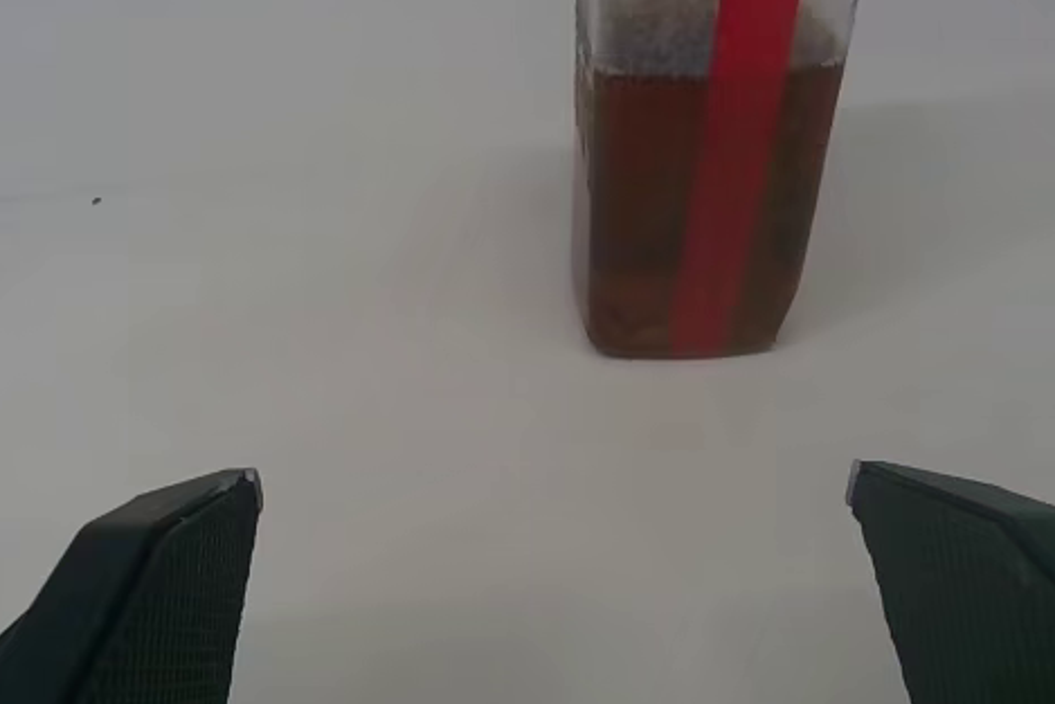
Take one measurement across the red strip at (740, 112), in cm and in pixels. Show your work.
Physical size: about 1.2 cm
Opposite edges: (707, 108), (776, 118)
Apparent size = sqrt((776 - 707)^2 + (118 - 108)^2) = 70 px
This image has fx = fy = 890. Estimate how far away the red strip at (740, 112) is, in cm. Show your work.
Distance from the camera = focal length * physical size / apparent size = 890 * 1.2 / 70 = 15.3 cm
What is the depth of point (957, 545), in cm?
8.2
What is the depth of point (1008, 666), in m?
0.073
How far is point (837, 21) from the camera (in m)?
0.147
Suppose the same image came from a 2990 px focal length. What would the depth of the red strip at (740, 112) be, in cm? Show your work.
Distance from the camera = focal length * physical size / apparent size = 2990 * 1.2 / 70 = 51.3 cm
